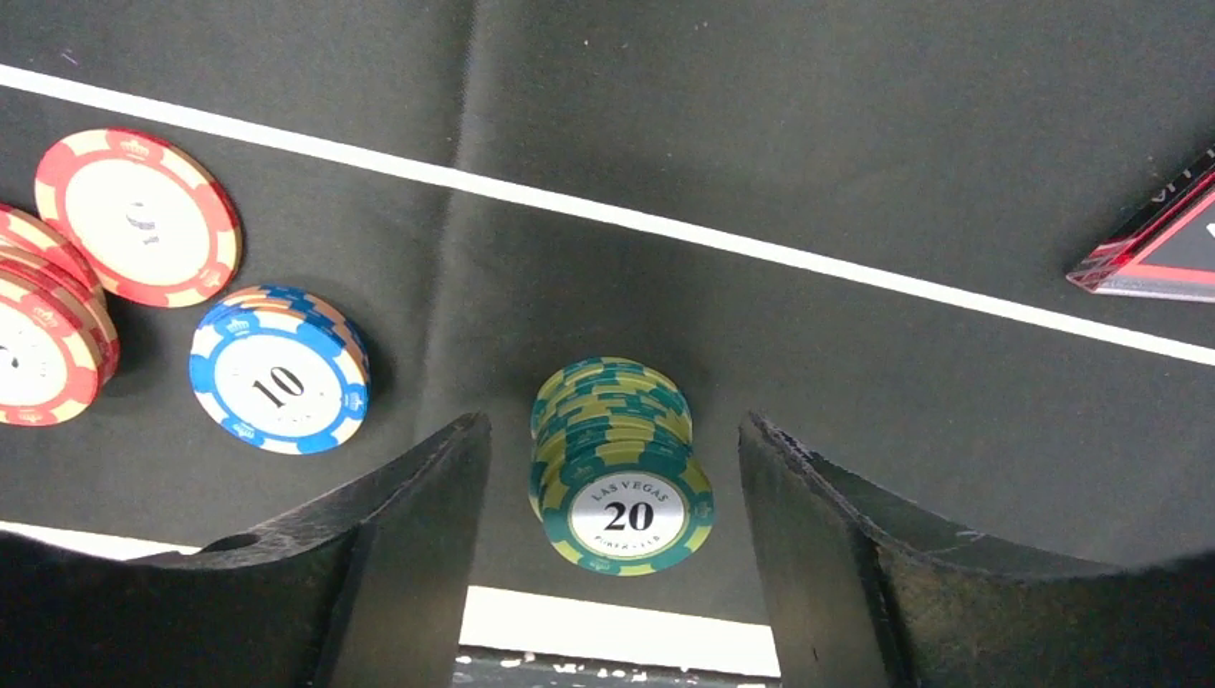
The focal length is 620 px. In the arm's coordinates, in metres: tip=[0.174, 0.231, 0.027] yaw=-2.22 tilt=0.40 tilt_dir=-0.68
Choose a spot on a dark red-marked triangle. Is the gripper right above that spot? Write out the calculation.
Dark red-marked triangle: at (1154, 261)
Where the gripper would land: (611, 462)
Gap right in the image ≈ 0.127 m
Gap up in the image ≈ 0.046 m
Image right, in the arm's axes = (cos(yaw), sin(yaw)) = (cos(-2.22), sin(-2.22)) = (-0.605, -0.797)
Image up, in the arm's axes = (-sin(yaw), cos(yaw)) = (0.797, -0.605)
Move = gap right * image right + gap up * image up = 0.127 * (-0.605, -0.797) + 0.046 * (0.797, -0.605) = (-0.040, -0.129) m
New position = tip + move = (0.174, 0.231) + (-0.040, -0.129) = (0.134, 0.102) m
Distance to move = sqrt((-0.040)^2 + (-0.129)^2) = 0.135 m
Lined up (within 0.02 m)? 0.135 >= 0.02, so no
